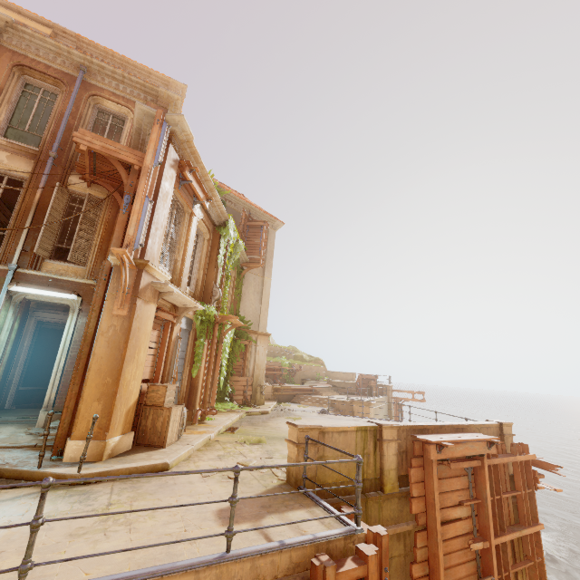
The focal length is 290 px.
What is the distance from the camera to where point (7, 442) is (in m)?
6.89

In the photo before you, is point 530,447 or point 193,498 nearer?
point 193,498

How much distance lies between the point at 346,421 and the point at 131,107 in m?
17.4

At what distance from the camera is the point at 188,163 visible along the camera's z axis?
371 inches

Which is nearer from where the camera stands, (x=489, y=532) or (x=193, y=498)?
(x=193, y=498)

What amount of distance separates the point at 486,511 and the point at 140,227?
1149cm

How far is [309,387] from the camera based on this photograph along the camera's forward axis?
2469 cm

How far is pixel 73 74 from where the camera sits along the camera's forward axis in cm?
1089

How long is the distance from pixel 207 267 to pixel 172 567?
10.9 m

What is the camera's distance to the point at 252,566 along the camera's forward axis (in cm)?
360

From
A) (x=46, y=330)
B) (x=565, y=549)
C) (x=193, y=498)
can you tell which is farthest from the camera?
(x=565, y=549)

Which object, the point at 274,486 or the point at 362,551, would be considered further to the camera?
the point at 274,486

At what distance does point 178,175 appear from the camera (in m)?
9.63

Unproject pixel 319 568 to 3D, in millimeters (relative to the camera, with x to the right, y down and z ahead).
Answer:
(370, 3497, 3639)

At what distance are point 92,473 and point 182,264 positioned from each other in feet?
22.0

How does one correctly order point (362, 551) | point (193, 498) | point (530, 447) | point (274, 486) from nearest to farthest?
1. point (362, 551)
2. point (193, 498)
3. point (274, 486)
4. point (530, 447)

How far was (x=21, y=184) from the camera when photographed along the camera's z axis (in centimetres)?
1134

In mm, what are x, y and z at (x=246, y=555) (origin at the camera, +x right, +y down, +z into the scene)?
(-538, 3315, 3627)

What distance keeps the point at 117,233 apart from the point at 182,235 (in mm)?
2493

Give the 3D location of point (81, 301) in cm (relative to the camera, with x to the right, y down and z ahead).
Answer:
(-741, 40, 1028)

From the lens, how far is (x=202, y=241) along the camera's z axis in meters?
13.0

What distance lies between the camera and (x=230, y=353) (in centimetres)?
1695

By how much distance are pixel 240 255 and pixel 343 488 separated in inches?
544
